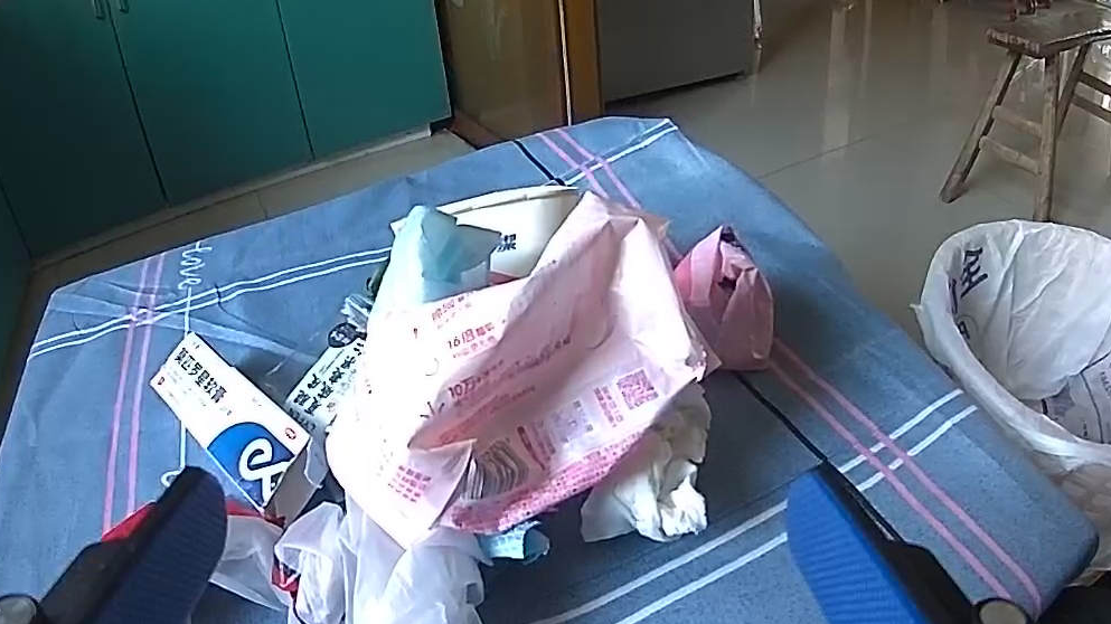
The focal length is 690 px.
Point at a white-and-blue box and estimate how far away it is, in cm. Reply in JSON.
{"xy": [231, 418], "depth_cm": 31.1}
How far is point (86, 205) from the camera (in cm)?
157.6
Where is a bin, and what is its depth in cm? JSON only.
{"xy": [1058, 368], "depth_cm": 44.7}
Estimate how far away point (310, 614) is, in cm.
20.1
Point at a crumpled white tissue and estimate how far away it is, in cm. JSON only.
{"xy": [656, 491], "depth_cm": 24.4}
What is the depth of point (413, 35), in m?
1.81
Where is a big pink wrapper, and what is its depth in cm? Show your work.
Pixel: (533, 390)
Endpoints: (340, 483), (675, 291)
Span in the image = √((675 − 340)² + (483 − 291)²) = 386 px
Real span ≈ 13.2 cm
Distance = focal length × real span ÷ span in the image = 690 × 13.2 ÷ 386 = 23.6 cm
